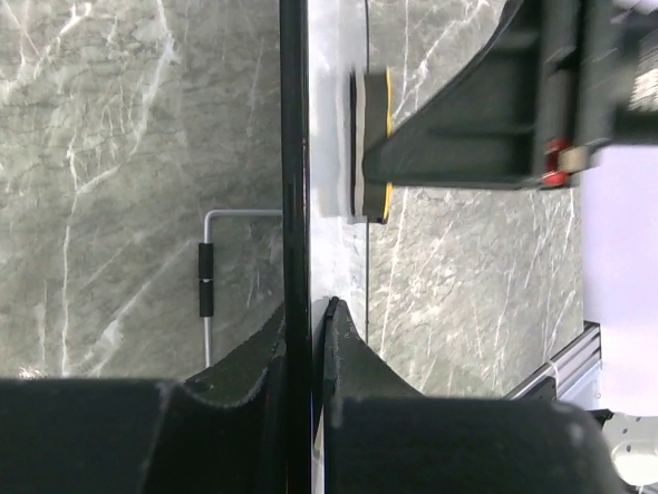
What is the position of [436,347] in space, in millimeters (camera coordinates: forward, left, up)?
(498, -124, -115)

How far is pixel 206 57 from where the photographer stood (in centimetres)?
31.3

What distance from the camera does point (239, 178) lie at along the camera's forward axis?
1.099 ft

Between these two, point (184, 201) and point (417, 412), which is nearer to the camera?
point (417, 412)

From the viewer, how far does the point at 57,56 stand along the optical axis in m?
0.26

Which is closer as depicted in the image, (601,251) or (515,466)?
(515,466)

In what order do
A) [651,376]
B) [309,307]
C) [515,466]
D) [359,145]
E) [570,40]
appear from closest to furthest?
[515,466], [309,307], [570,40], [359,145], [651,376]

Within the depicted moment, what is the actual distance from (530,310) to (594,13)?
1.731ft

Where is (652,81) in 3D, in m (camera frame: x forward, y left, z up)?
(0.180, -0.135, 0.069)

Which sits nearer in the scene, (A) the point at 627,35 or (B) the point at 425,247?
(A) the point at 627,35

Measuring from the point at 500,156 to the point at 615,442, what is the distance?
45.4 cm

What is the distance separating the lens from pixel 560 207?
0.66m

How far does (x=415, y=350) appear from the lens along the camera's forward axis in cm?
47.5

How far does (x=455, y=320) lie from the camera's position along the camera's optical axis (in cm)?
51.6

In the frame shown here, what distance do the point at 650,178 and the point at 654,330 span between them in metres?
0.26

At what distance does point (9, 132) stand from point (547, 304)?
677 mm

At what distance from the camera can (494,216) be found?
554mm

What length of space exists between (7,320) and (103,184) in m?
0.10

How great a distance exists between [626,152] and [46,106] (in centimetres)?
77.6

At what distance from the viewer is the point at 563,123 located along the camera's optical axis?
0.18m

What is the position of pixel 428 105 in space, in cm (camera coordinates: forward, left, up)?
(20.2, -4.6, 6.5)

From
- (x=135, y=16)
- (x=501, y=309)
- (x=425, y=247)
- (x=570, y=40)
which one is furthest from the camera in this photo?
(x=501, y=309)

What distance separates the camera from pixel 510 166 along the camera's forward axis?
196 millimetres
